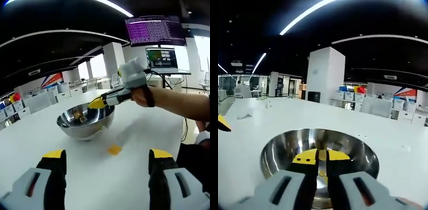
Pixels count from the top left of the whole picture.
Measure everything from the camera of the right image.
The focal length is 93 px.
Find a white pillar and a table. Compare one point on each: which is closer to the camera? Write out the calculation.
White pillar: at (324, 74), depth ≈ 288.9 cm
Table: at (257, 117), depth ≈ 47.9 cm
Comparison: 47.9 < 288.9
Answer: table
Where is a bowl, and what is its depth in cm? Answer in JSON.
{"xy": [353, 148], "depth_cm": 17.5}
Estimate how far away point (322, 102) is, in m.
2.972
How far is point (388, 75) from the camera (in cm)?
462.0
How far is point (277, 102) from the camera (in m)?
1.147
